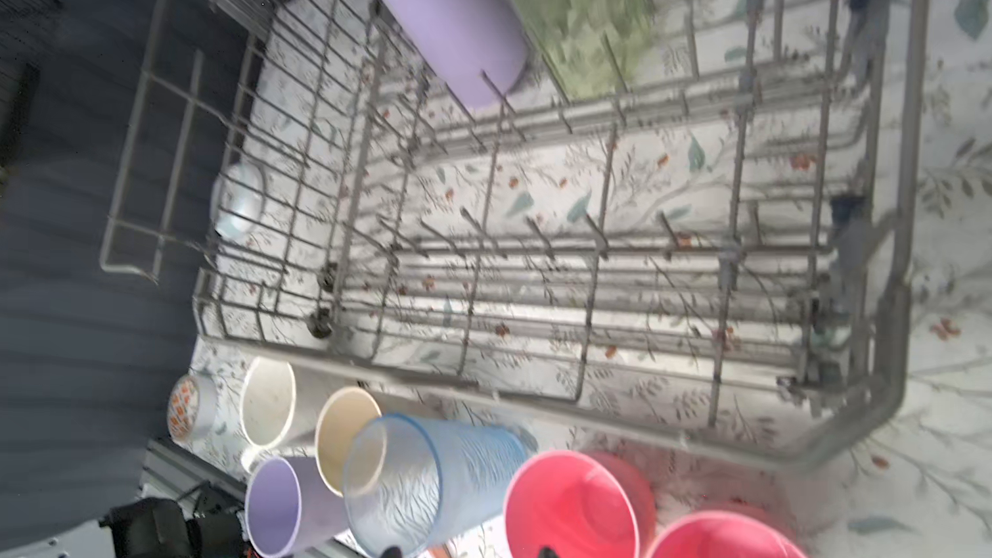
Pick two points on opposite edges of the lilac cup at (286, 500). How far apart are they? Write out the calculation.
Actual span: about 8.2 cm
Edge pixels: (267, 457), (307, 547)
Apparent span = sqrt((307 - 267)^2 + (547 - 457)^2) = 98 px
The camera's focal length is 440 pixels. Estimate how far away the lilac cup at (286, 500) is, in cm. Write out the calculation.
Distance = focal length * actual span / apparent span = 440 * 8.2 / 98 = 36.8 cm
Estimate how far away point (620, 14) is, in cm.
30.3
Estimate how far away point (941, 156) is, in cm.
26.8
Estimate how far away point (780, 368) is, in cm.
29.1
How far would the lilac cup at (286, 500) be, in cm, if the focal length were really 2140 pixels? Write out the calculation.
Distance = focal length * actual span / apparent span = 2140 * 8.2 / 98 = 179.1 cm
